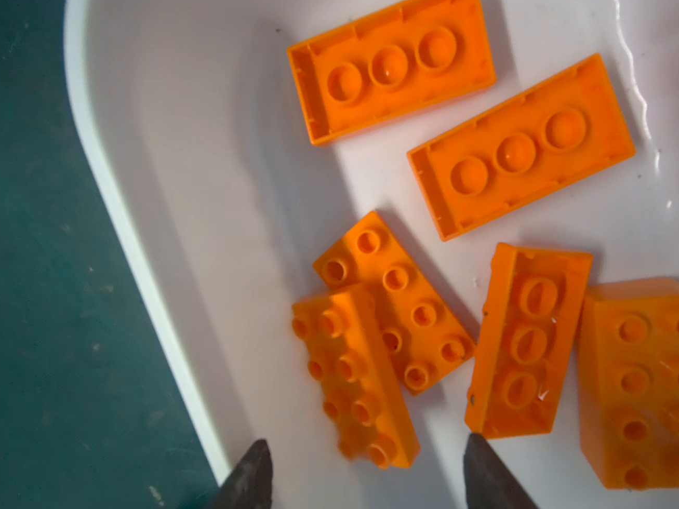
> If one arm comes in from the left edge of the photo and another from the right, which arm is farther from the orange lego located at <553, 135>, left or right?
left
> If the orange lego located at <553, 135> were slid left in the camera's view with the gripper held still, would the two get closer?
yes
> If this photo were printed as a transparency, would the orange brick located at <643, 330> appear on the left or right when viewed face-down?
left
